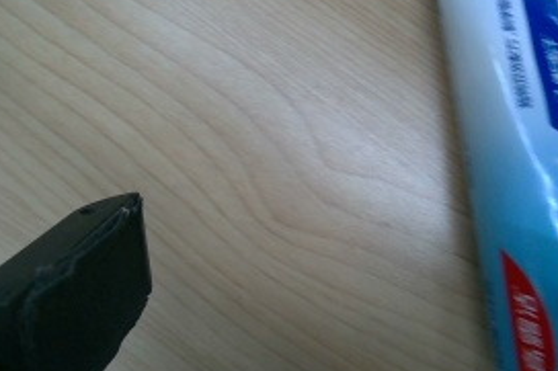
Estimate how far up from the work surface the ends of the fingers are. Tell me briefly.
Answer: The tool tip's height over the work surface is 3.6 centimeters.
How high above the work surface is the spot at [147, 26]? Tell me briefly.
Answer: The spot at [147, 26] is 0.0 centimeters above the work surface.
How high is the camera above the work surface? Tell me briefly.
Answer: The lens's height over the work surface is 14.9 centimeters.
